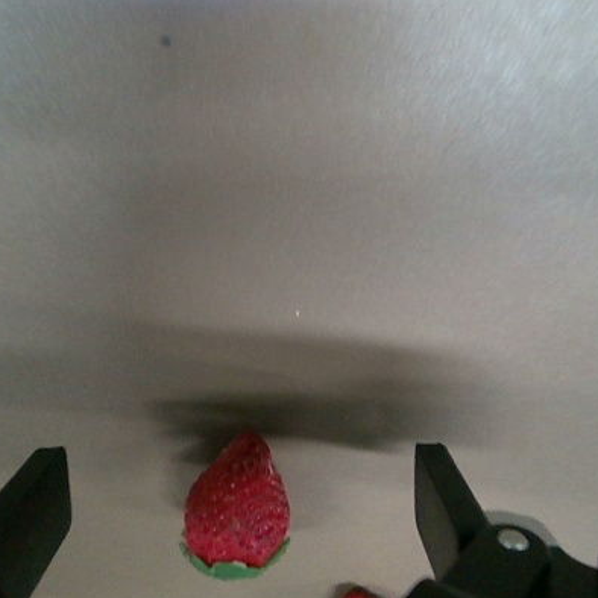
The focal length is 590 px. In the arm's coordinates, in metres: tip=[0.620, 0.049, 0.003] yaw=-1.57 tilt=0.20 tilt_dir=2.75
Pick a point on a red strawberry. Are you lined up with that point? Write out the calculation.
Red strawberry: at (239, 513)
Going straight down, the gripper lands at: (242, 455)
Offset right in the picture ~ 0.000 m
Offset up in the picture ~ -0.010 m
Picture right, in the arm's axes = (cos(yaw), sin(yaw)) = (cos(-1.57), sin(-1.57)) = (0.001, -1.000)
Picture up, in the arm's axes = (-sin(yaw), cos(yaw)) = (1.000, 0.001)
Move = offset right * picture right + offset up * picture up = 0.000 * (0.001, -1.000) + (-0.010) * (1.000, 0.001) = (-0.010, 0.000) m
Goal = tip + move = (0.620, 0.049) + (-0.010, 0.000) = (0.610, 0.049) m
Length of the move = sqrt((-0.010)**2 + 0.000**2) = 0.010 m
Lined up (within 0.02 m)? 0.010 < 0.02, so yes
